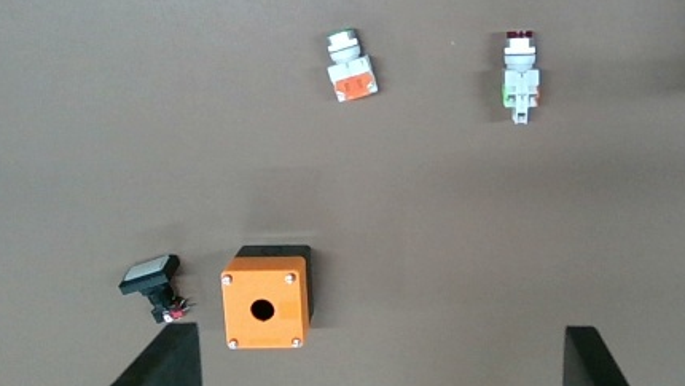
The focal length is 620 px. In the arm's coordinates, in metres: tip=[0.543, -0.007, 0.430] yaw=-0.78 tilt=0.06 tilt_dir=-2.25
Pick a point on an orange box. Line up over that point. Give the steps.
Orange box: at (265, 299)
Going straight down, the gripper lands at: (407, 124)
Error right in the image ≈ -0.134 m
Error up in the image ≈ -0.151 m
Image right, in the arm's axes = (cos(yaw), sin(yaw)) = (cos(-0.78), sin(-0.78)) = (0.711, -0.703)
Image up, in the arm's axes = (-sin(yaw), cos(yaw)) = (0.703, 0.711)
Move = error right * image right + error up * image up = -0.134 * (0.711, -0.703) + (-0.151) * (0.703, 0.711) = (-0.201, -0.013) m
New position = tip + move = (0.543, -0.007) + (-0.201, -0.013) = (0.342, -0.020) m
Distance to move = sqrt((-0.201)^2 + (-0.013)^2) = 0.201 m
Lined up before the move (within 0.02 m)? 0.201 >= 0.02, so no
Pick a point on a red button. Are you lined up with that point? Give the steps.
Red button: at (520, 77)
Going straight down, the gripper lands at: (407, 124)
Error right in the image ≈ 0.103 m
Error up in the image ≈ 0.046 m
Image right, in the arm's axes = (cos(yaw), sin(yaw)) = (cos(-0.78), sin(-0.78)) = (0.711, -0.703)
Image up, in the arm's axes = (-sin(yaw), cos(yaw)) = (0.703, 0.711)
Move = error right * image right + error up * image up = 0.103 * (0.711, -0.703) + 0.046 * (0.703, 0.711) = (0.106, -0.040) m
New position = tip + move = (0.543, -0.007) + (0.106, -0.040) = (0.649, -0.047) m
Distance to move = sqrt(0.106^2 + (-0.040)^2) = 0.113 m
Lined up (within 0.02 m)? 0.113 >= 0.02, so no
